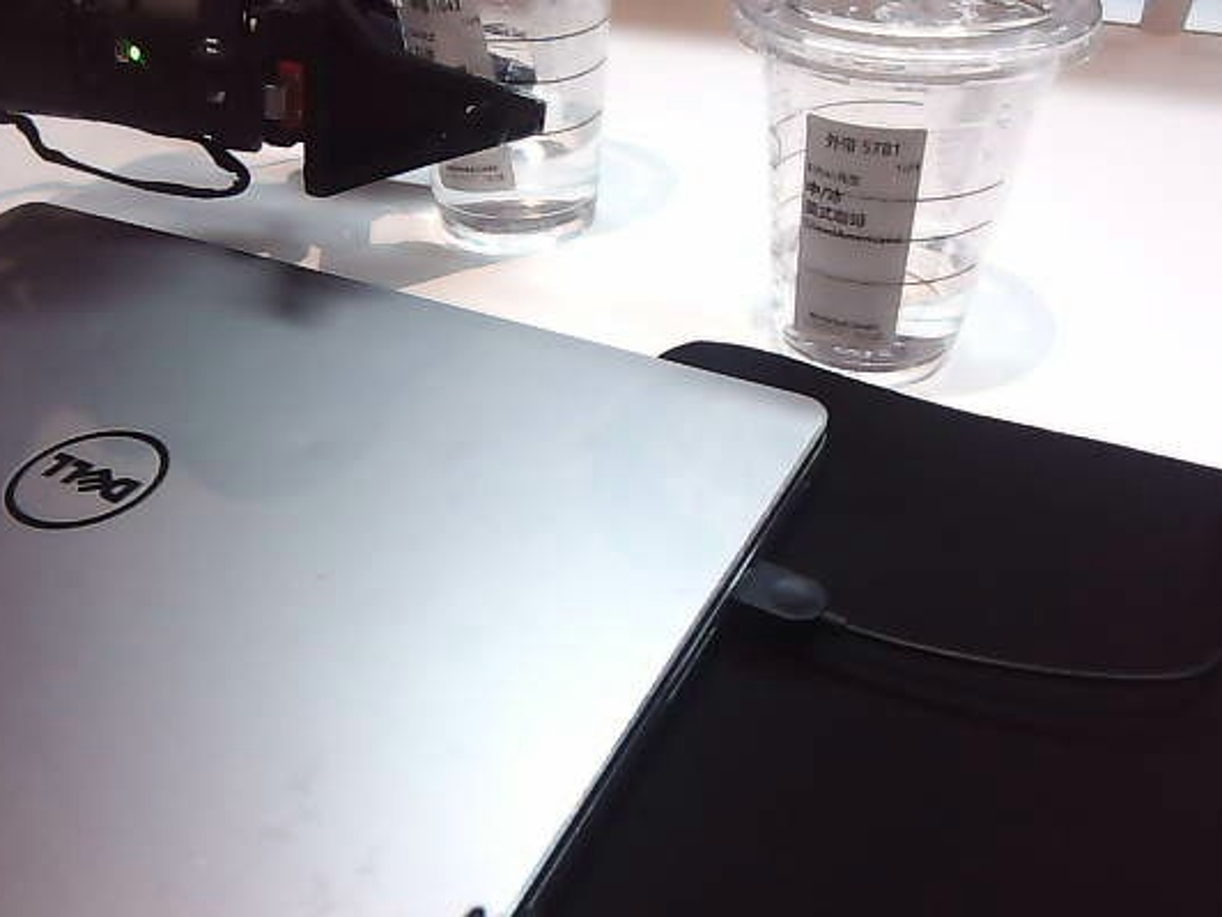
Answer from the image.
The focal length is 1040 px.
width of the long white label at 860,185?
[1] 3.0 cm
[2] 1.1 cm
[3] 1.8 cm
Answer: 1
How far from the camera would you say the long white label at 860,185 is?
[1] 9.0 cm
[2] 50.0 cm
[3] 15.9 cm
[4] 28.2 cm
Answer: 4
